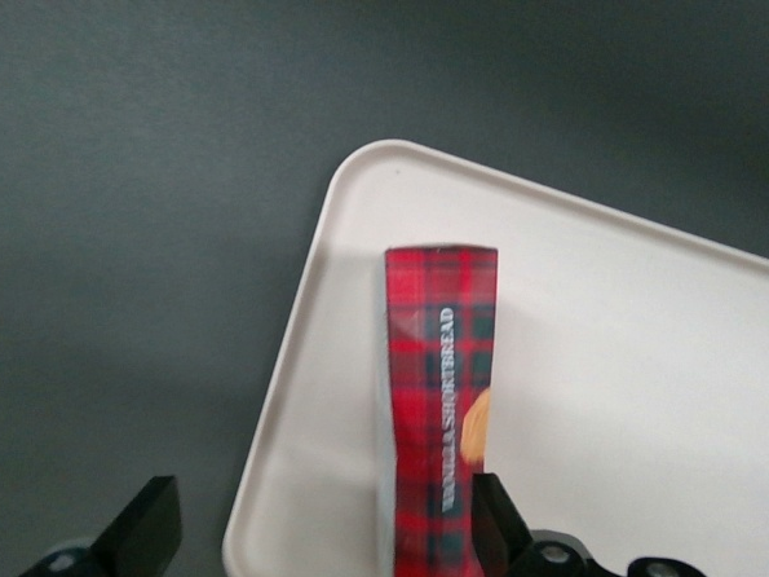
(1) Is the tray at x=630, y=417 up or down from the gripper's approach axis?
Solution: In gripper coordinates, the vertical direction toward the tray at x=630, y=417 is down.
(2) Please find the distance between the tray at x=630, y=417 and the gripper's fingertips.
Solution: The gap from the gripper tips to the tray is around 20.6 centimeters.
